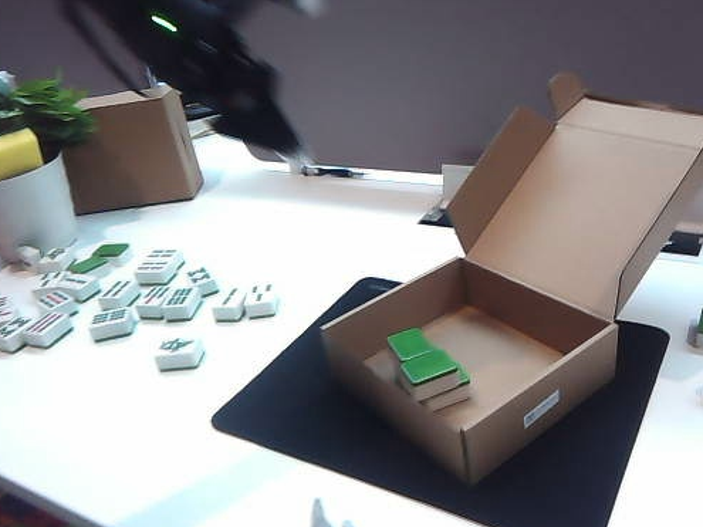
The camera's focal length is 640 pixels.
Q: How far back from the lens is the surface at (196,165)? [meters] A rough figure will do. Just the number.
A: 1.20
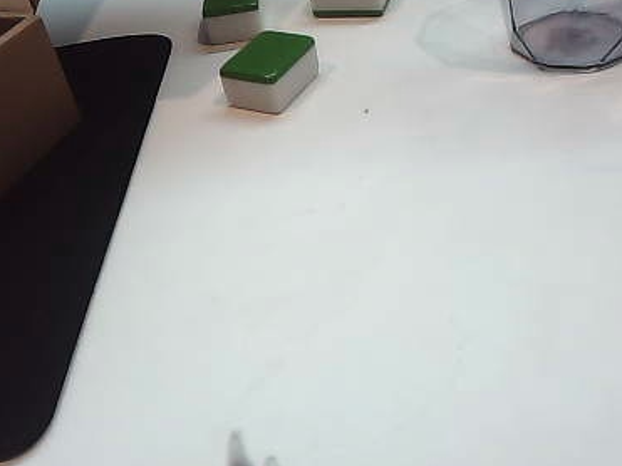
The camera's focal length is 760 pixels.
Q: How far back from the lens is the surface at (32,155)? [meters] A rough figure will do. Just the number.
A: 0.36
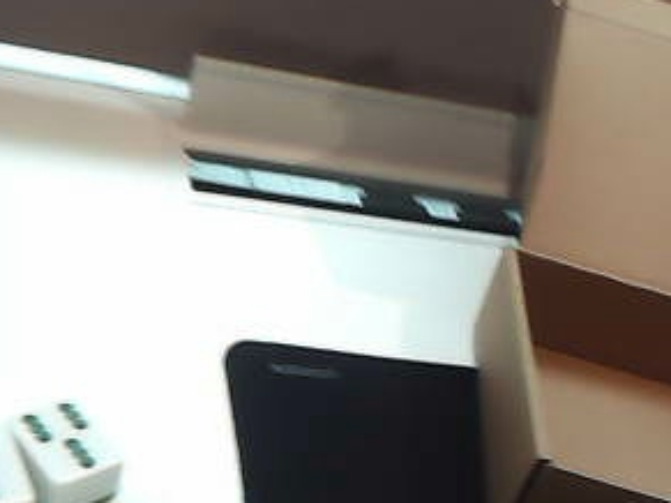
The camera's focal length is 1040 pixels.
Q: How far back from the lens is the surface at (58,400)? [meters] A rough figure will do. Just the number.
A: 0.45
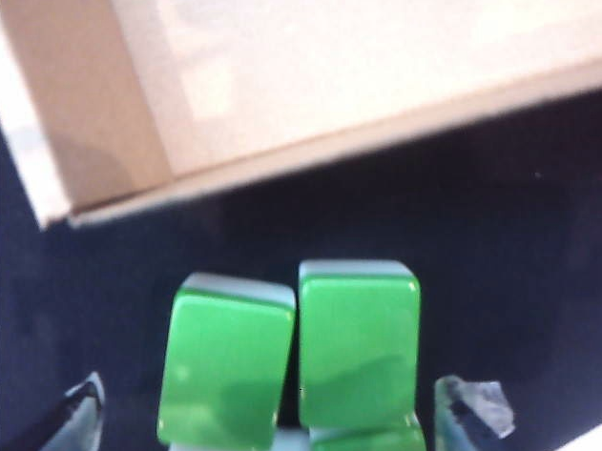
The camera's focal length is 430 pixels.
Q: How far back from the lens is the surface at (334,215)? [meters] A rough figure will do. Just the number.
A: 0.13
